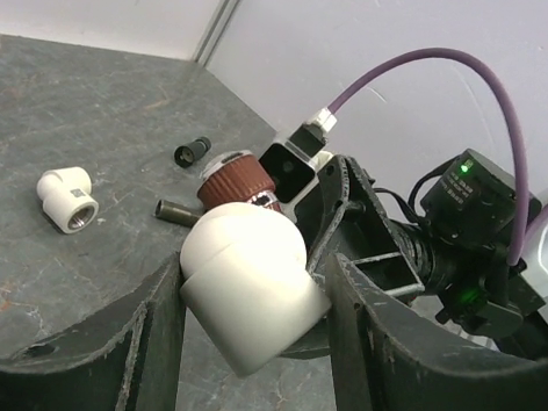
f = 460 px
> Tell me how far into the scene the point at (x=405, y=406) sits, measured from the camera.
6.6 centimetres
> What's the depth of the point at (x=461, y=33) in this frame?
73.9 centimetres
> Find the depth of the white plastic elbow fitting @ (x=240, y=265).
13.0 centimetres
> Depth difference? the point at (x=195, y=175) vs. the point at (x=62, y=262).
22.3 centimetres
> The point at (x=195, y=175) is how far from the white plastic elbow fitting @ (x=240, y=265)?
47.6 centimetres
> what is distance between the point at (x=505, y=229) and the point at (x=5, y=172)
42.6 centimetres
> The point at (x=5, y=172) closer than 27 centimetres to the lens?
No
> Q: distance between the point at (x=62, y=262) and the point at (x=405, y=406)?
36.2 centimetres
